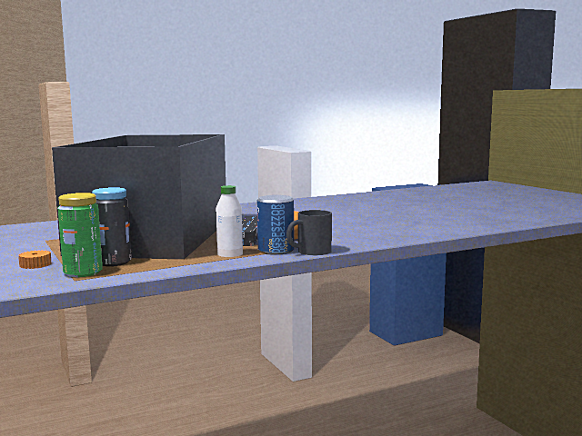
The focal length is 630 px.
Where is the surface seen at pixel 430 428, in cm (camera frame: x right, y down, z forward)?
(50.5, 76.4, 230.9)

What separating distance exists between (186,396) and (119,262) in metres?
1.52

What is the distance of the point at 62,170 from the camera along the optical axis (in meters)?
1.21

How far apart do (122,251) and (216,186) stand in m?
0.36

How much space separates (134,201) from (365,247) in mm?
478

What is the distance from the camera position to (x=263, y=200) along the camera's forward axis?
1237 millimetres

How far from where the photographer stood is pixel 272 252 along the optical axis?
1.25m

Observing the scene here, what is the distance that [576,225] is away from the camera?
60.87 inches

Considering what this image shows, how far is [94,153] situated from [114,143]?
0.31 metres

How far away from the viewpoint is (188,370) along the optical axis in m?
2.78

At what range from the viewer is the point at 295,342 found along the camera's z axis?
2.64 m

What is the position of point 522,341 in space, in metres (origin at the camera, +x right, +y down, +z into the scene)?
(0.801, 0.431, 2.225)

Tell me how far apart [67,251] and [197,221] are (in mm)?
304

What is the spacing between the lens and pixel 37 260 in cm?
115.8

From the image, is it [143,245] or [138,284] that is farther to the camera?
[143,245]

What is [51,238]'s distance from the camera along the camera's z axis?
1.41 meters

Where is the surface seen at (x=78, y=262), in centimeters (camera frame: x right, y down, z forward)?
(-37.4, 7.8, 108.6)

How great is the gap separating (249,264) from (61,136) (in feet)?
5.08

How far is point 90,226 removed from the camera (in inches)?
42.78
